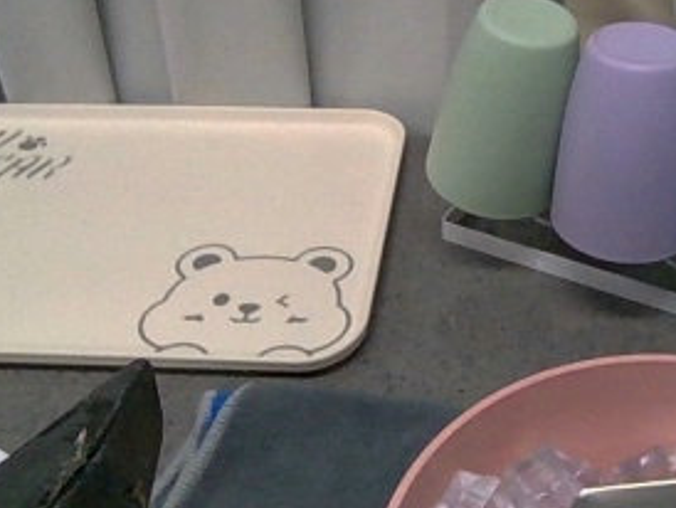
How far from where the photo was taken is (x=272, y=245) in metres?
0.619

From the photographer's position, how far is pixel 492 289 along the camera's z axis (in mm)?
572

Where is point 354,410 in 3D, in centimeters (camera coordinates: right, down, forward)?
(0.9, 7.4, 48.1)

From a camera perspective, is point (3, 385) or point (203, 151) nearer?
point (3, 385)

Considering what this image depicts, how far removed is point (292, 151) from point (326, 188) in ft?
0.189

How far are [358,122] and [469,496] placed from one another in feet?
1.378

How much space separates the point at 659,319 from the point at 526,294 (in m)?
0.077

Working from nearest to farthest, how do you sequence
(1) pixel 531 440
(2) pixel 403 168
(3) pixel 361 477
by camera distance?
(1) pixel 531 440, (3) pixel 361 477, (2) pixel 403 168

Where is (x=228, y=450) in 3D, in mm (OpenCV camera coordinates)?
(-49, 89, 468)

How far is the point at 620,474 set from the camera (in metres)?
0.365

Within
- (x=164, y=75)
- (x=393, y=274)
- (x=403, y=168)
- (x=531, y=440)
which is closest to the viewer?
(x=531, y=440)

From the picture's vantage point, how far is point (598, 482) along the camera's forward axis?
1.173 feet

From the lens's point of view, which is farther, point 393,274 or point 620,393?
point 393,274

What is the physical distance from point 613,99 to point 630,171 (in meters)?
0.037

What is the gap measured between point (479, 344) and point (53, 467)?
0.462 meters

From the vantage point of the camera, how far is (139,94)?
2.542 ft

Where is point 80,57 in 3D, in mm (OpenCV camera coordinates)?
(-189, -146, 745)

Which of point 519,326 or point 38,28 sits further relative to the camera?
point 38,28

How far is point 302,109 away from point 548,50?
296 mm

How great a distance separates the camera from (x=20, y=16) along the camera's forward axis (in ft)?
2.349

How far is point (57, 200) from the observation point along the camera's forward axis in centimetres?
68.1

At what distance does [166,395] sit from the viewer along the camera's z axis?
52.7cm

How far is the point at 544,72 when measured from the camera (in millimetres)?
481
